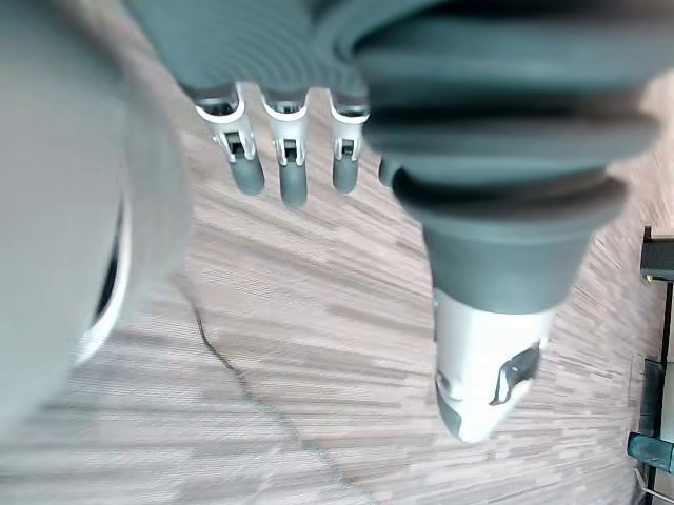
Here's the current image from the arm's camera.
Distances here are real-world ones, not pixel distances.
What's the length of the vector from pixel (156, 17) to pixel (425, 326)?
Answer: 93.0 centimeters.
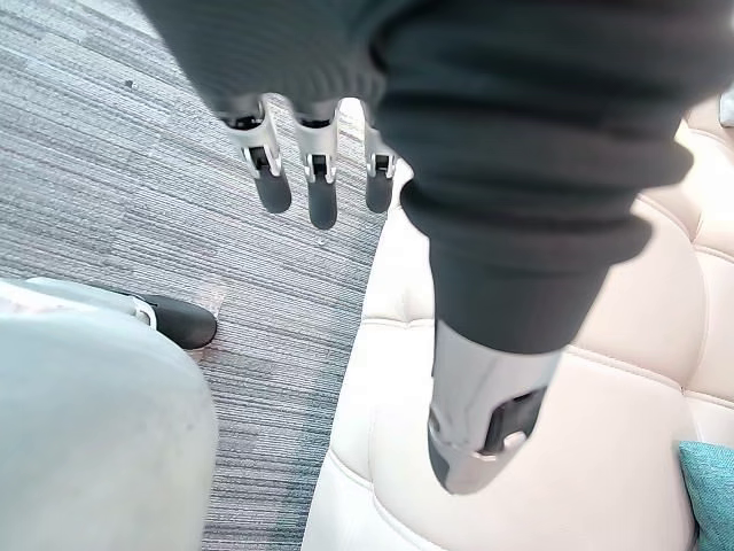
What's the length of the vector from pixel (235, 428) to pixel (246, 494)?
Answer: 9.9 centimeters.
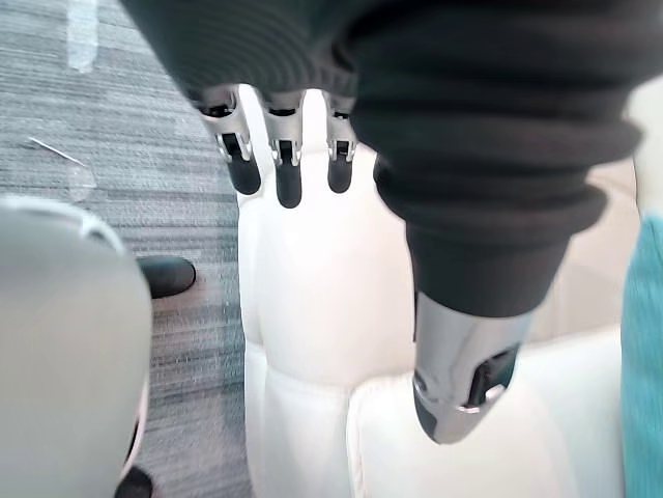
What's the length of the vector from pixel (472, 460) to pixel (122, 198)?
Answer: 61.6 centimeters.
